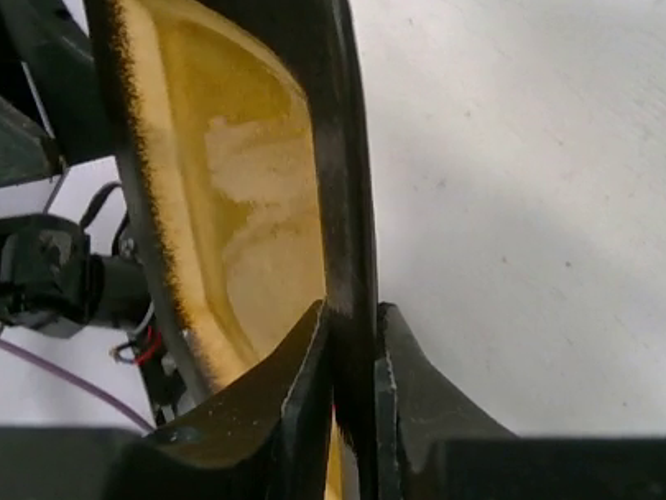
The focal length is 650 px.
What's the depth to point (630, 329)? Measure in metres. approx. 0.281 metres
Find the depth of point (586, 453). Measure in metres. approx. 0.033 metres
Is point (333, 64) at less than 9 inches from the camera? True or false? true
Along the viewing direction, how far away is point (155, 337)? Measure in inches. approx. 22.4 inches
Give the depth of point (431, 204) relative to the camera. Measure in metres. approx. 0.383 metres
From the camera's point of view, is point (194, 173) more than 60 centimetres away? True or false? false
